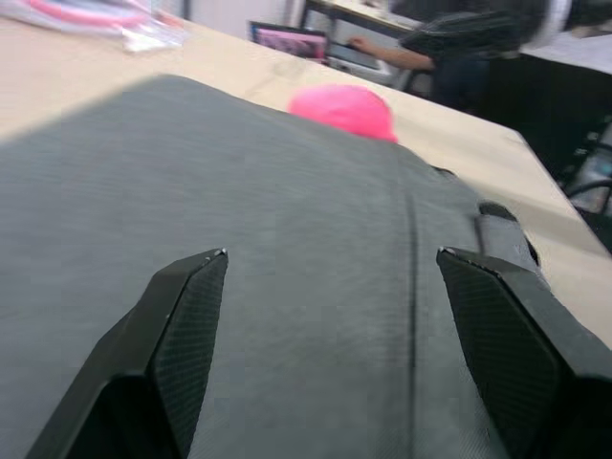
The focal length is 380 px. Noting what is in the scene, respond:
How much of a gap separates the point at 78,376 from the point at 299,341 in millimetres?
80

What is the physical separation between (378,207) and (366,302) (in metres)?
0.078

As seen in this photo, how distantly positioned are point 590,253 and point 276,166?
31.2cm

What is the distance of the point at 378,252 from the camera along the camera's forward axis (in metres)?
0.182

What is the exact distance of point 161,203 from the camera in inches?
6.81

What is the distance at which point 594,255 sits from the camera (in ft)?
1.124

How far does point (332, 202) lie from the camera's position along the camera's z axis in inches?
8.11

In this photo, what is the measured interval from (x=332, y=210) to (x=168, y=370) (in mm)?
146

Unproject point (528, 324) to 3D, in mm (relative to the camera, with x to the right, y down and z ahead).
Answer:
(38, 16, 63)

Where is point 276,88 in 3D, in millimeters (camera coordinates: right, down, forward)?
(-36, -194, 508)

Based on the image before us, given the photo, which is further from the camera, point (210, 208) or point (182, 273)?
point (210, 208)

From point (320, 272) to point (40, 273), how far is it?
103 millimetres

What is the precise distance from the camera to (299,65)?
2.091 ft

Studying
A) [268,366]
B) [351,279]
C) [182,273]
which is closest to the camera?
[182,273]

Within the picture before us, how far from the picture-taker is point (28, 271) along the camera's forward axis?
129 mm

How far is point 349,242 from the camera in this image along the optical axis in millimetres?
182

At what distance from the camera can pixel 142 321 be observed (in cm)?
6.4

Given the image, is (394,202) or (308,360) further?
(394,202)

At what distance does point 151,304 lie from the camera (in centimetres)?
6.8

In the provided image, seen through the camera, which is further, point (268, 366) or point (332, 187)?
point (332, 187)

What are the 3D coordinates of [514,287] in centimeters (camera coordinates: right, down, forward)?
(4.0, 1.0, 7.1)

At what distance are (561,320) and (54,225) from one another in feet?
0.546

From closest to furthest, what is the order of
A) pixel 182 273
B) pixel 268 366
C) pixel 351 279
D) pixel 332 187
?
pixel 182 273
pixel 268 366
pixel 351 279
pixel 332 187
